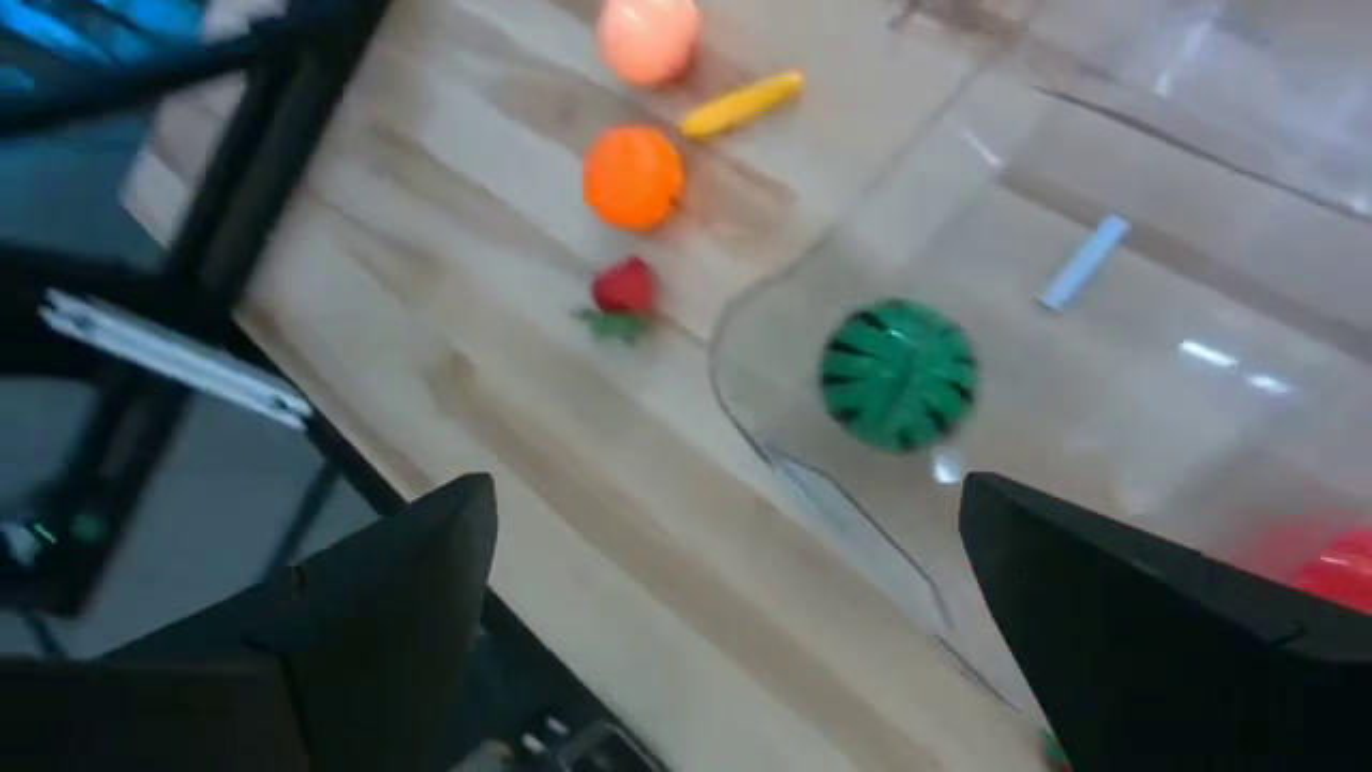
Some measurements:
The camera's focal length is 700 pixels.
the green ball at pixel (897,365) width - 5.9 cm
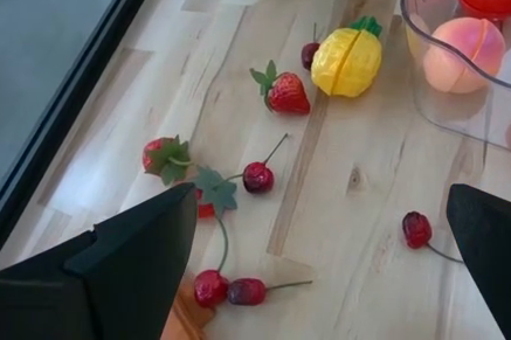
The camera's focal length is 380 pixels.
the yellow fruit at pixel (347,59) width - 5.0 cm
